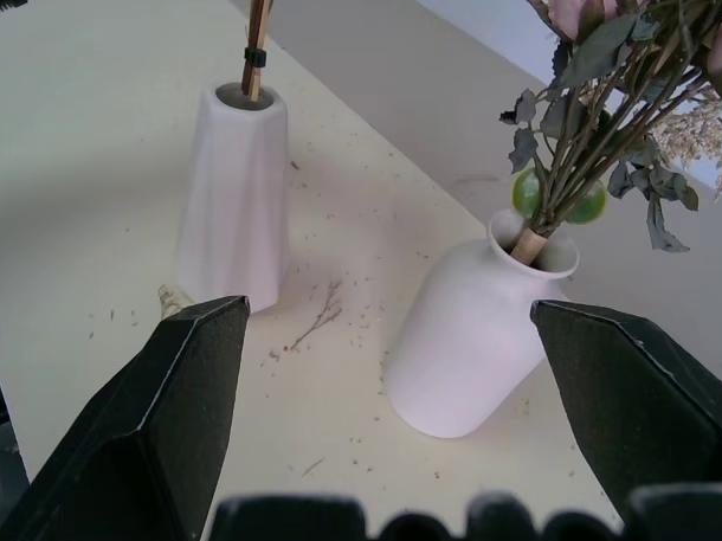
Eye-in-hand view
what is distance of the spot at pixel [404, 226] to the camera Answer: It's about 43.8 centimeters away.
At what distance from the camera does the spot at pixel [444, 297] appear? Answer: It's roughly 24.3 centimeters from the lens.
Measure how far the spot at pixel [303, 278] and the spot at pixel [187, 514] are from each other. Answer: 29.8 centimeters
